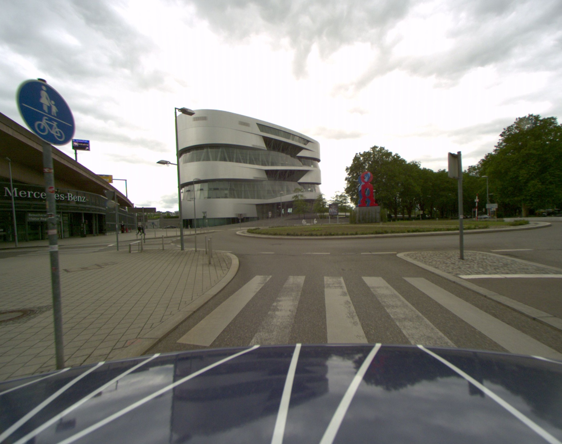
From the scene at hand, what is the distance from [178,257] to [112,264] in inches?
101

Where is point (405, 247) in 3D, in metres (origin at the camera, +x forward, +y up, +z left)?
(11.39, -1.30, -6.33)

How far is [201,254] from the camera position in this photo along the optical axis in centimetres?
1279

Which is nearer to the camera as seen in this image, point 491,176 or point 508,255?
point 508,255

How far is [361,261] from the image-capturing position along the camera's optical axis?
8836 millimetres

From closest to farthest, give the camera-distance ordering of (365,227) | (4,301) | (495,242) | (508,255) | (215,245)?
(4,301) < (508,255) < (495,242) < (215,245) < (365,227)

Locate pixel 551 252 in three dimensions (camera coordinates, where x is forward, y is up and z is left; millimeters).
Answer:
(8329, -1171, -10561)

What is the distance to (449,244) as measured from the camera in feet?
37.8

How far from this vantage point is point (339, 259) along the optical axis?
9.52 metres

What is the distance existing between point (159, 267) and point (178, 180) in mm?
6127

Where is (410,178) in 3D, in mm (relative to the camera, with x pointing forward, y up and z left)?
(70762, 13487, -40739)

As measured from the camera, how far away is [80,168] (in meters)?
40.1

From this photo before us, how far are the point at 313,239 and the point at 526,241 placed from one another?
12342 mm

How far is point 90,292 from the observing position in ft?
20.8

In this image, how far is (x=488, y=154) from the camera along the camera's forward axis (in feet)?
163

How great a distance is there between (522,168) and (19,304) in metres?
65.7

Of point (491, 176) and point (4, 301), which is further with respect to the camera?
point (491, 176)

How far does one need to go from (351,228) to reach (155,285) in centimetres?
1920

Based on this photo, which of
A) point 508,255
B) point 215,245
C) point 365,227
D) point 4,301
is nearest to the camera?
point 4,301

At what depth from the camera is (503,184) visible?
4544 centimetres

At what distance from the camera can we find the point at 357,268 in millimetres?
7606

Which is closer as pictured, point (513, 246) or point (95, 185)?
point (513, 246)

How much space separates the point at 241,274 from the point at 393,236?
12.1m
